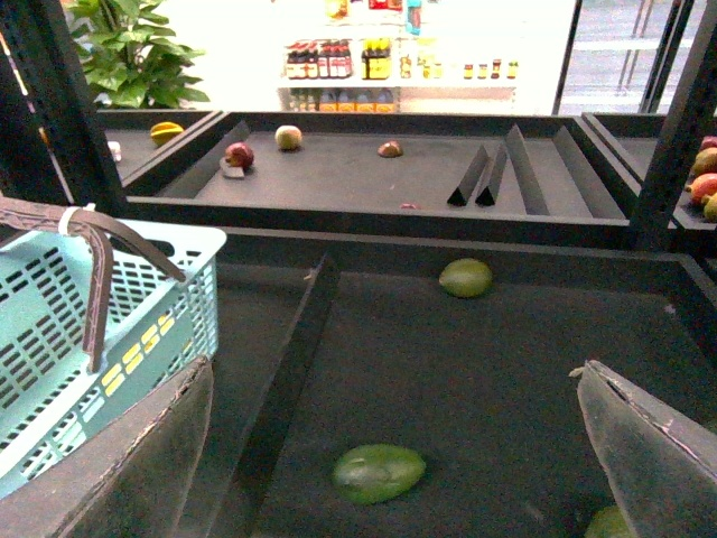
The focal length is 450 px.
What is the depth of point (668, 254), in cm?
75.2
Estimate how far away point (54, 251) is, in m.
0.62
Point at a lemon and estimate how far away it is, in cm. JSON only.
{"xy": [466, 277], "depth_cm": 77.0}
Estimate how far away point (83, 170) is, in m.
0.89
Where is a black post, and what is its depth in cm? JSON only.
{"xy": [34, 27], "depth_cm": 75.4}
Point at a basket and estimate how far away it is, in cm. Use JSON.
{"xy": [103, 319], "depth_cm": 37.3}
